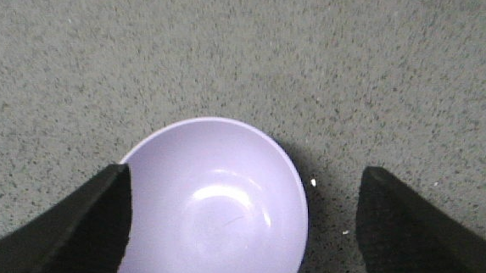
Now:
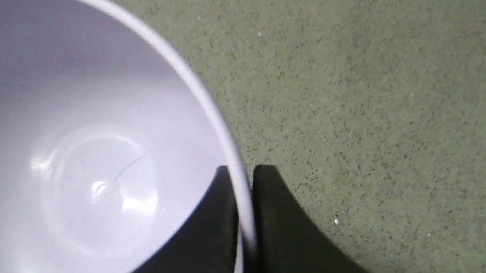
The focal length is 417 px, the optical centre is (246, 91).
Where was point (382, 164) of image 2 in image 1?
[366, 102]
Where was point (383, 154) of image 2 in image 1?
[366, 91]
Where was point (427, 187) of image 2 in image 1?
[427, 124]
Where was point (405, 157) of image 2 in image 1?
[394, 90]
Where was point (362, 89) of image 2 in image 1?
[333, 15]
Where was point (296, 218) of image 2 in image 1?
on the gripper
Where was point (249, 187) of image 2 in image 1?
on the gripper
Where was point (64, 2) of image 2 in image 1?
moved
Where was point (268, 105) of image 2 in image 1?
[217, 51]
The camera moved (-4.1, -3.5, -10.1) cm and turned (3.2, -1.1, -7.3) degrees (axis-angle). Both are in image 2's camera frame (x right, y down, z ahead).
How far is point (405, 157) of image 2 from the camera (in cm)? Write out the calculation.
Same point in image 1: (394, 90)
Lens distortion: small
Without the rotation = (394, 90) rotated by (-3.2, 1.1, 7.3) degrees = (401, 133)
Disparity in y = 133 − 157 = -24 px
Pixels from centre = 133 − 91 = 42 px
Depth = (focal length × move down − pixels from centre × move ahead) ÷ disparity = (417 × (-3.5) − 42 × (-10.1)) ÷ (-24) = (-1459.5 − (-424.2)) ÷ (-24) = -1035.3 ÷ (-24) = 43.1 cm
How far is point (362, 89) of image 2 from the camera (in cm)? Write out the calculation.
Same point in image 1: (333, 15)
Lens distortion: small
Without the rotation = (333, 15) rotated by (-3.2, 1.1, 7.3) degrees = (348, 51)
Disparity in y = 51 − 89 = -38 px
Pixels from centre = 51 − 91 = -40 px
Depth = (focal length × move down − pixels from centre × move ahead) ÷ disparity = (417 × (-3.5) − (-40) × (-10.1)) ÷ (-38) = (-1459.5 − 404) ÷ (-38) = -1863.5 ÷ (-38) = 49.0 cm
